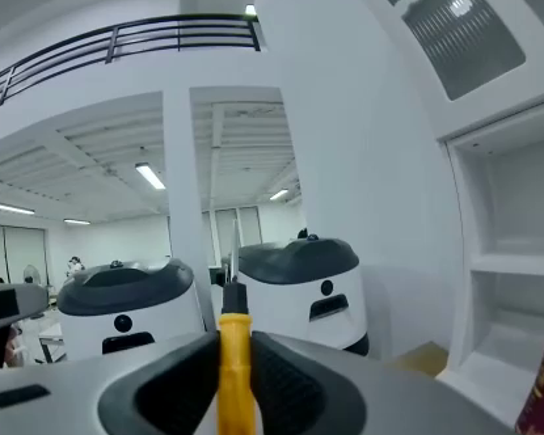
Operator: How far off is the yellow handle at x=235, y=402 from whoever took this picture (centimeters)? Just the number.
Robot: 8.1
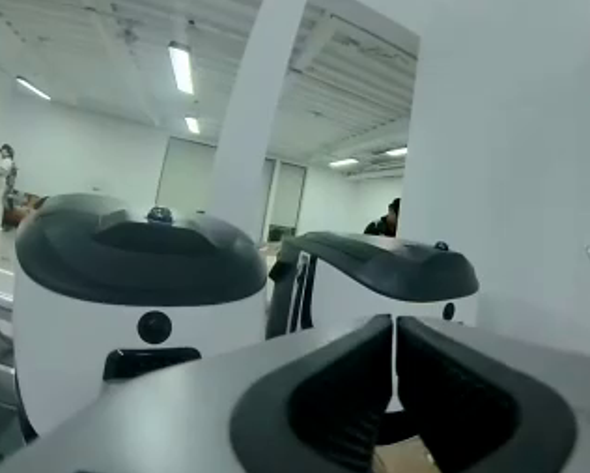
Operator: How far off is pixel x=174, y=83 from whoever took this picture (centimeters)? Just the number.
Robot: 378.2
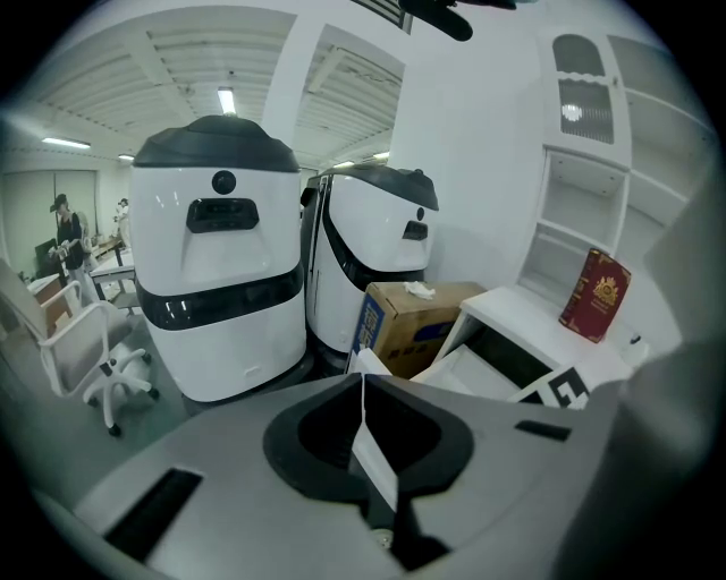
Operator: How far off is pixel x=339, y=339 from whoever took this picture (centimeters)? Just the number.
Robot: 80.7
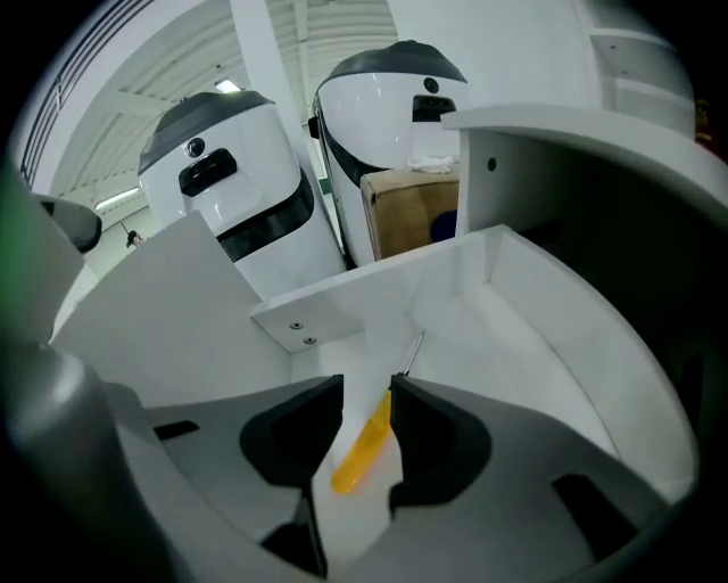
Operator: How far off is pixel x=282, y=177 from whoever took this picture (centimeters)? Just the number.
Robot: 44.0
